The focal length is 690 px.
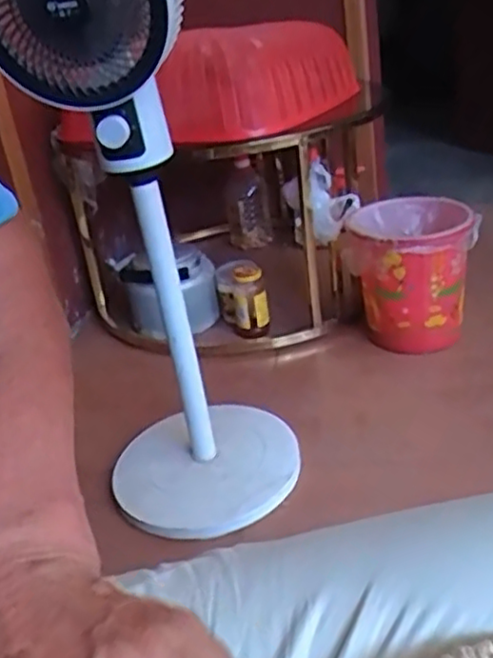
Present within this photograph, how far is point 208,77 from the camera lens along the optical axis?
3.981ft

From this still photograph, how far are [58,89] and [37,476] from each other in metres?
0.604

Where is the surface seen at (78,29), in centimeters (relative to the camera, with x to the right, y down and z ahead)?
(-18.2, -32.4, 72.5)

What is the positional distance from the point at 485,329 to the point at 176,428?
2.231 ft

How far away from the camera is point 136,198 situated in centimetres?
91.9

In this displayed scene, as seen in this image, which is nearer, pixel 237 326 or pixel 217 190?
pixel 237 326

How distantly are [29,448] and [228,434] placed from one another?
90.2 centimetres

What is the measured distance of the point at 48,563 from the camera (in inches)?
9.76

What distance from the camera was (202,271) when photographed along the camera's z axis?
1518 mm

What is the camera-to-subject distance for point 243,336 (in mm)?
1506

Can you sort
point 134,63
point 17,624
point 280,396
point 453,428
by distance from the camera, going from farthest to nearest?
1. point 280,396
2. point 453,428
3. point 134,63
4. point 17,624

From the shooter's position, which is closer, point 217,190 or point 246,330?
point 246,330

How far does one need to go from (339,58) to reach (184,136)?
0.441 metres

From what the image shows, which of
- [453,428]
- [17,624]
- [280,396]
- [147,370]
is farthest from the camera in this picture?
[147,370]

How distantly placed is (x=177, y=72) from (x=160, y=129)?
404 millimetres

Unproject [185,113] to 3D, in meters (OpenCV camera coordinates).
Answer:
(-0.110, -0.384, 1.201)

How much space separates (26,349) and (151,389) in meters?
1.143

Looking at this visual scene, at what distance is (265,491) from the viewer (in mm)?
1060

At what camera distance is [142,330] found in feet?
5.038

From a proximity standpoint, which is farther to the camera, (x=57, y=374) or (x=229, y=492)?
(x=229, y=492)

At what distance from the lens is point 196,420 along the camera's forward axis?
110.2cm

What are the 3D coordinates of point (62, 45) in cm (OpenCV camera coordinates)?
(-20.3, -31.2, 73.7)

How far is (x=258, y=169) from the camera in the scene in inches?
76.19
